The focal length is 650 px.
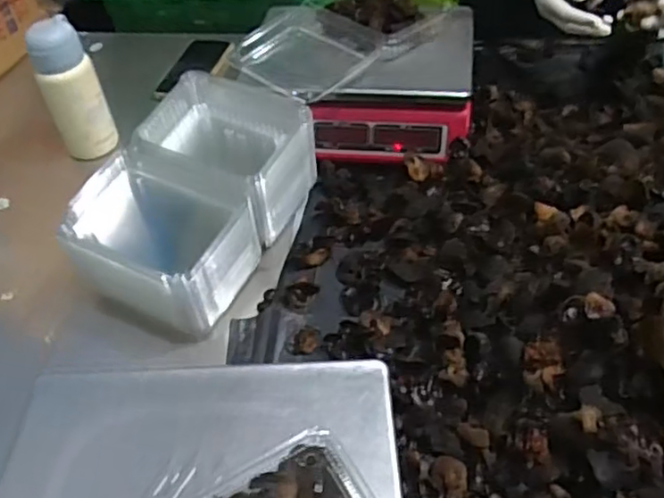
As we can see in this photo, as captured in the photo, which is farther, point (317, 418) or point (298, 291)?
point (298, 291)

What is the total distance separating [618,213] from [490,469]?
0.866 feet

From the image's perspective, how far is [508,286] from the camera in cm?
63.0

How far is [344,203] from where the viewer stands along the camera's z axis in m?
0.799

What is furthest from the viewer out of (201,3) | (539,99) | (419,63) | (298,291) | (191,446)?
(201,3)

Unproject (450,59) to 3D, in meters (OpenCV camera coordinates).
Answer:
(0.147, -0.236, 0.817)

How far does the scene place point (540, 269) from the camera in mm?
662

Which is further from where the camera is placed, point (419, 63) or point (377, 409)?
point (419, 63)

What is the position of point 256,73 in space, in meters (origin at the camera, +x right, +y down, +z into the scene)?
(-0.097, -0.226, 0.835)

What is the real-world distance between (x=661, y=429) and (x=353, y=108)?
1.593ft

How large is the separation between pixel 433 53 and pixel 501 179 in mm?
189

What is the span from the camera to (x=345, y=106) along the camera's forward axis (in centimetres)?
81.1

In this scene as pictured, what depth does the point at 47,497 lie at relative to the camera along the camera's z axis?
1.504 ft

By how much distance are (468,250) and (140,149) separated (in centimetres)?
37.3

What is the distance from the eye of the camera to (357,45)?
844 mm

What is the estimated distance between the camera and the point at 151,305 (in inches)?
25.53

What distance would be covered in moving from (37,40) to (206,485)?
2.016 feet

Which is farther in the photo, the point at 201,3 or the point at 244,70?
the point at 201,3

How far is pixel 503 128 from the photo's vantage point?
83.9 centimetres

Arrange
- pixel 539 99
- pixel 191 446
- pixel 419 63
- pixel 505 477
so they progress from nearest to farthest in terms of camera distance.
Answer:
1. pixel 191 446
2. pixel 505 477
3. pixel 419 63
4. pixel 539 99

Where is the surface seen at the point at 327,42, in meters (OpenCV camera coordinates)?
(-0.007, -0.273, 0.858)

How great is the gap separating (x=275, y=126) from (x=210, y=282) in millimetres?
215

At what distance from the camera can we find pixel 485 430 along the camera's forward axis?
1.866 feet
